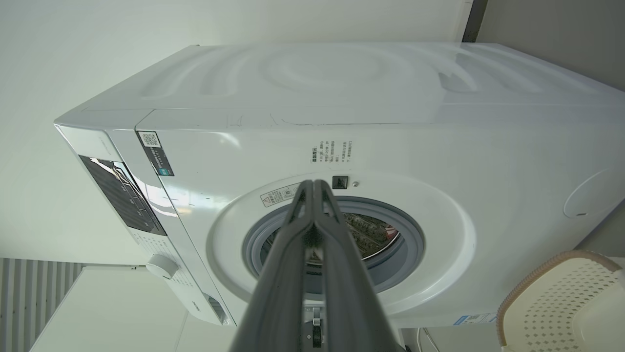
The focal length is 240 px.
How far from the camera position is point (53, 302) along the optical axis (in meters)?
1.280

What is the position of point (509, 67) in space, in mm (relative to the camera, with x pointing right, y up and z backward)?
(406, 217, -480)

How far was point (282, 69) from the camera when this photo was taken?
0.454 metres

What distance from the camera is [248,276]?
0.509 meters

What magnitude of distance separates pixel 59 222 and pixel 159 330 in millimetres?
787

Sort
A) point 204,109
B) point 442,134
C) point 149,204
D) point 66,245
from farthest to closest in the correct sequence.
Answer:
point 66,245, point 149,204, point 204,109, point 442,134

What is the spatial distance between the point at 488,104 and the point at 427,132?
0.117 meters

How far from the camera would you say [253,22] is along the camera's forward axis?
2.449 ft

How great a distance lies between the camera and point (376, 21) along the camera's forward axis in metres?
0.746

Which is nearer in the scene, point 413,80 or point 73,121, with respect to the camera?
point 73,121

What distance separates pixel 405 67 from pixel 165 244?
21.85 inches

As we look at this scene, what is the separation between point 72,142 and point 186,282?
34.3cm

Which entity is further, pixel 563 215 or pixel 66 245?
pixel 66 245

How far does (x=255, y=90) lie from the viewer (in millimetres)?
364

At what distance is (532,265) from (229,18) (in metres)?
0.999

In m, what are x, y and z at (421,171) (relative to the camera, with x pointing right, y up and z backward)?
(0.142, 0.003, -0.312)

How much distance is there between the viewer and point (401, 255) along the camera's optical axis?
1.687ft

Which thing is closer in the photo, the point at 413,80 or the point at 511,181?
the point at 511,181

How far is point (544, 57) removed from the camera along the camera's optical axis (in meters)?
0.524

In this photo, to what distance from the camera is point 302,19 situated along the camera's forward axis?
74.5 centimetres

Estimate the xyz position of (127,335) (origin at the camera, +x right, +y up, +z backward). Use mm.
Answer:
(-906, -796, -1136)

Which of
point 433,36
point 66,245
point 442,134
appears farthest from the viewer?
point 66,245

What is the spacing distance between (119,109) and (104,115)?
0.065 feet
